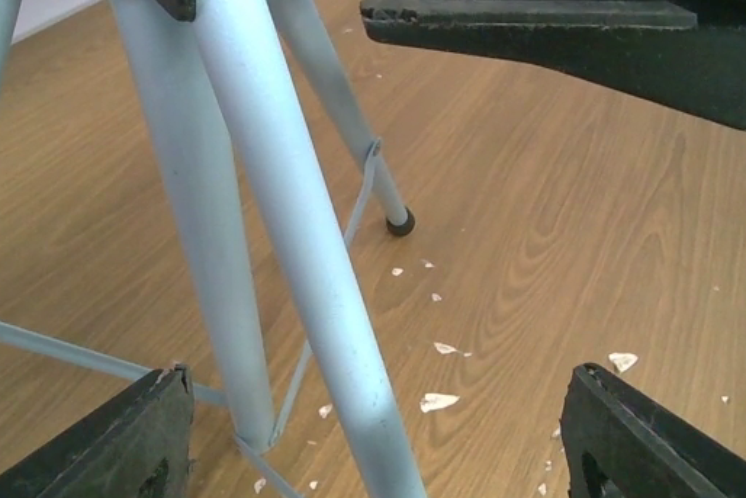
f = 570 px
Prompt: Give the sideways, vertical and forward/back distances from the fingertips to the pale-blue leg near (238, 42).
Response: 21 mm left / 56 mm up / 18 mm forward

